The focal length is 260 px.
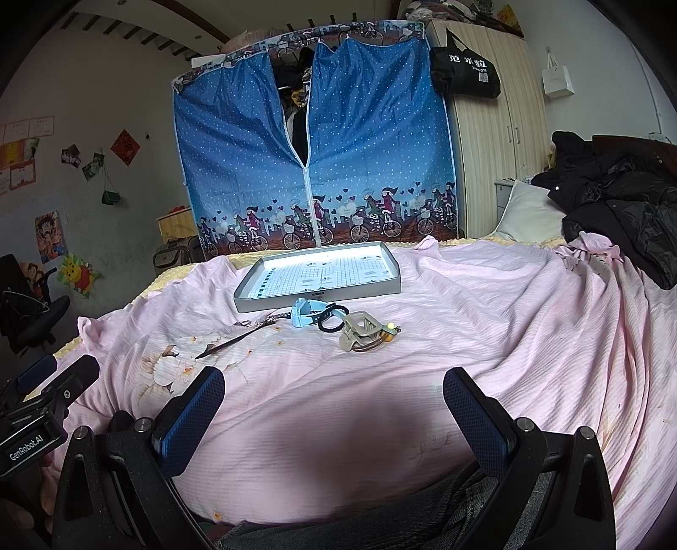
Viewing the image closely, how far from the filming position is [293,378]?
1.030 ft

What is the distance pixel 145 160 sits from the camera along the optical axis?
1.993 m

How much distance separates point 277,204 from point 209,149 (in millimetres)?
562

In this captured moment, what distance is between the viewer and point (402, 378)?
28.3cm

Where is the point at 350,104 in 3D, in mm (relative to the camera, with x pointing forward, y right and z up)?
(1058, 83, 965)

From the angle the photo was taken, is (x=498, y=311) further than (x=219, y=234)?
No

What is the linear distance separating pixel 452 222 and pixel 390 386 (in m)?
1.287

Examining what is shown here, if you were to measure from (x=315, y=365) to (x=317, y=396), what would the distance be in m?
0.050

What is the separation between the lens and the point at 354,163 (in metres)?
1.167

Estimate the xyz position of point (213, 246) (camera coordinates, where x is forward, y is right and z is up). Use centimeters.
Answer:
(147.4, -75.5, 30.1)

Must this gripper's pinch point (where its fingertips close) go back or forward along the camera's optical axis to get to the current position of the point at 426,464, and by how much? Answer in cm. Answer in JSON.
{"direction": "forward", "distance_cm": 5.1}

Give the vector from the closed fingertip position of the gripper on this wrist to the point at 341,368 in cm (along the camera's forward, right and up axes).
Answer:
(18.3, 0.7, -5.4)

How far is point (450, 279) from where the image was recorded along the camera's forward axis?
1.552 ft

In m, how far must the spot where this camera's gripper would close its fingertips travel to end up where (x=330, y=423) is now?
0.151

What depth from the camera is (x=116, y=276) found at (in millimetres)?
1746

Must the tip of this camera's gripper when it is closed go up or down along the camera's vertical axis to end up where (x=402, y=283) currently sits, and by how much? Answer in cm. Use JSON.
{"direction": "up", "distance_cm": 6.0}

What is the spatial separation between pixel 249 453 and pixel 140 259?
263.3cm

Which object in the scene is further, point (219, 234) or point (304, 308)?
point (219, 234)

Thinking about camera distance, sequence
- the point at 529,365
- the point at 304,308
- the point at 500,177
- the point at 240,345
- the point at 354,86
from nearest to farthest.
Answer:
1. the point at 529,365
2. the point at 240,345
3. the point at 304,308
4. the point at 354,86
5. the point at 500,177

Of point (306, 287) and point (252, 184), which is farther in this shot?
point (252, 184)

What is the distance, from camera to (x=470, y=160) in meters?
1.140

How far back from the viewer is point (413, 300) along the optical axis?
46.1 centimetres

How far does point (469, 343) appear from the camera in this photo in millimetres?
321

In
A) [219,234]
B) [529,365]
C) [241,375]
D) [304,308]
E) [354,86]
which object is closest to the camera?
[529,365]

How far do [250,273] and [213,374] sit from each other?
589 millimetres

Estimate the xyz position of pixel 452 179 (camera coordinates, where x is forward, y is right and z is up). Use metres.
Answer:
(1.198, 0.636, 0.620)

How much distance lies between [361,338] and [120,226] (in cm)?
259.7
